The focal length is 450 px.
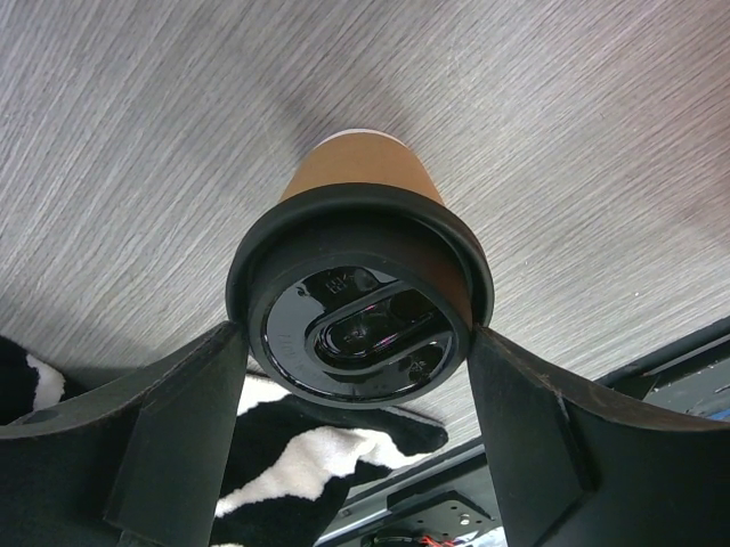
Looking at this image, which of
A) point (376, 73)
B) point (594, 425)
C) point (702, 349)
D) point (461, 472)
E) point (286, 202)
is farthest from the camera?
point (461, 472)

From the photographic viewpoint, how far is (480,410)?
0.132 m

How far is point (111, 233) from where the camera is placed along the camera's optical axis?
238 millimetres

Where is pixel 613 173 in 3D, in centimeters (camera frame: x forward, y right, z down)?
(21.9, 12.1, -5.0)

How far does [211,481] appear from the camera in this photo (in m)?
0.113

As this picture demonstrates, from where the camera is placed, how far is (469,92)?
195 millimetres

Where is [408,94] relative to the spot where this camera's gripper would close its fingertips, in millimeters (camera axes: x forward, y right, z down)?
(46, 22, -98)

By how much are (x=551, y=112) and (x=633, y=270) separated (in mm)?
114

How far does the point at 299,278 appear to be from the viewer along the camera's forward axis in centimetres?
12.5

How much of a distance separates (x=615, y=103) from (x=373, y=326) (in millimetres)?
154

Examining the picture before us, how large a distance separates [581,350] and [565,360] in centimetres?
1.3

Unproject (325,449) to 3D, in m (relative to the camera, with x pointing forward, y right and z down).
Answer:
(0.329, -0.030, 0.128)

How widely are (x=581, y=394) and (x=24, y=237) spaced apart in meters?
0.277

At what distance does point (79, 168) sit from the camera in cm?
21.5

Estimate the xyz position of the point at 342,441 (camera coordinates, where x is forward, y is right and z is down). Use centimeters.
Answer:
(33.6, -1.8, 12.4)

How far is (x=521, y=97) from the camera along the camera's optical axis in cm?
19.6

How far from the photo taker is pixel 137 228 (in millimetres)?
236

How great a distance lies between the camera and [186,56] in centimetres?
18.5

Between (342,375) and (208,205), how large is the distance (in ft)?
0.416

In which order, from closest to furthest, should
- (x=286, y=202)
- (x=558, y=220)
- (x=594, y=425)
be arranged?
(x=594, y=425) → (x=286, y=202) → (x=558, y=220)

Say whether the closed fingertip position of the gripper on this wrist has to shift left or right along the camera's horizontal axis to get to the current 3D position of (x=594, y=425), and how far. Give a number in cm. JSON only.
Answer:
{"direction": "right", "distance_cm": 3.9}

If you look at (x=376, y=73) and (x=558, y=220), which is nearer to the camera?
(x=376, y=73)

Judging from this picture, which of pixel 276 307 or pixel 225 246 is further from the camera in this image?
pixel 225 246

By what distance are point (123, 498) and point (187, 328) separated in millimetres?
224

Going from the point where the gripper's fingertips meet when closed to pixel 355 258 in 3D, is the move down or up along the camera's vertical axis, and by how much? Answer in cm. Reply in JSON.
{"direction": "up", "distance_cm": 2.3}

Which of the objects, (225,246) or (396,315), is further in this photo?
(225,246)

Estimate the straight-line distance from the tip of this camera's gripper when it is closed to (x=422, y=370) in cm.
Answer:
2.6
